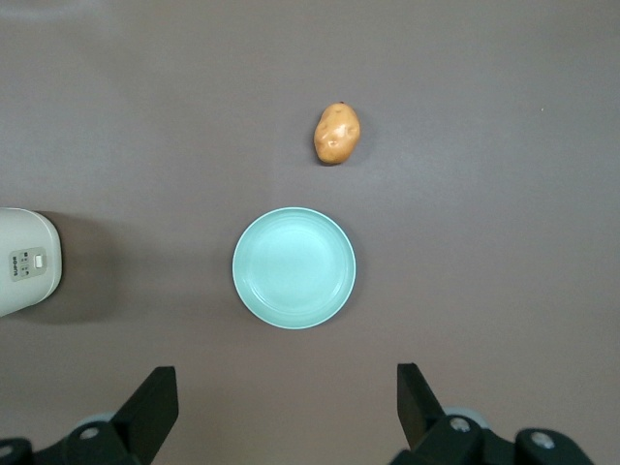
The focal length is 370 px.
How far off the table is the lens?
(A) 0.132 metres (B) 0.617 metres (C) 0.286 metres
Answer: B
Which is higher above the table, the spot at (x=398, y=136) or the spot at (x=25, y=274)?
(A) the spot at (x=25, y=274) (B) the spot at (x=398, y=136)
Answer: A
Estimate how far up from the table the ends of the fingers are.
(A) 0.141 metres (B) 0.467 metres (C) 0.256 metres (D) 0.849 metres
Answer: B
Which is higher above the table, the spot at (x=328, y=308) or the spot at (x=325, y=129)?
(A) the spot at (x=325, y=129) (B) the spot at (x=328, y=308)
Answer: A
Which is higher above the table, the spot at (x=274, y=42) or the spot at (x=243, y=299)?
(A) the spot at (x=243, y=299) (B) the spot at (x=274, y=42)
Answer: A
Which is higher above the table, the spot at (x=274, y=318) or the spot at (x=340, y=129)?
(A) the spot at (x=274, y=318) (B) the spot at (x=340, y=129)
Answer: B
